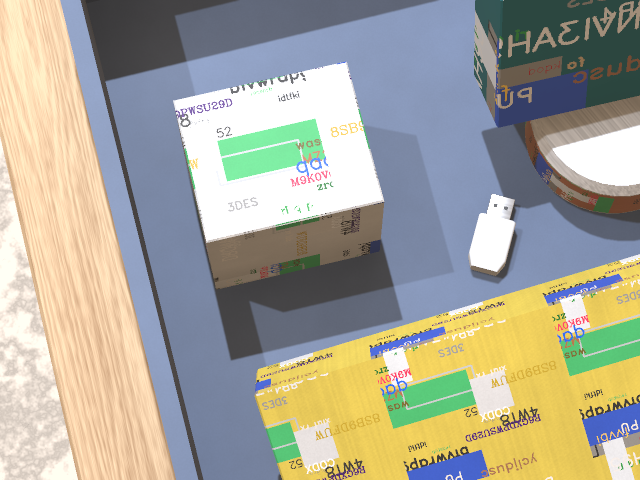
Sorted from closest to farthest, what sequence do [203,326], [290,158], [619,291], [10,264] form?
[619,291]
[290,158]
[203,326]
[10,264]

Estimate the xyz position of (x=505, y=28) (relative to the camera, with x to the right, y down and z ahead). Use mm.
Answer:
(83, -95, 840)

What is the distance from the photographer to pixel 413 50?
960mm

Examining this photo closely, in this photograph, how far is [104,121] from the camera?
0.82 metres

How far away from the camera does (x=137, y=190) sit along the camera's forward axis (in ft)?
3.08

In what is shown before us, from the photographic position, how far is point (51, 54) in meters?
0.96

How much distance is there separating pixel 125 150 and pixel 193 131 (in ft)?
0.30

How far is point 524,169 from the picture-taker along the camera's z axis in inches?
37.02

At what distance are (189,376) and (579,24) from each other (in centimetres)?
25.2

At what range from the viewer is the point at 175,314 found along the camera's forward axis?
91.8cm

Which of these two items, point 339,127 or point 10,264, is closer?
point 339,127

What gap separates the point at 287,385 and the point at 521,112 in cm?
18.7

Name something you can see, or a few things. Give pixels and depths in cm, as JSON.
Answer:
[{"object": "box", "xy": [281, 174], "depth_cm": 85.6}]

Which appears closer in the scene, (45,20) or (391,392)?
(391,392)

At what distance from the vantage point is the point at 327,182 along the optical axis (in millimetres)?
855

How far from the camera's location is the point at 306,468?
0.81 m

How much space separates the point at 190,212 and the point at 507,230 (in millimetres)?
158

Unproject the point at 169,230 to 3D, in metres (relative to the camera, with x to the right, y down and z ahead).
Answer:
(-0.075, -0.005, 0.931)
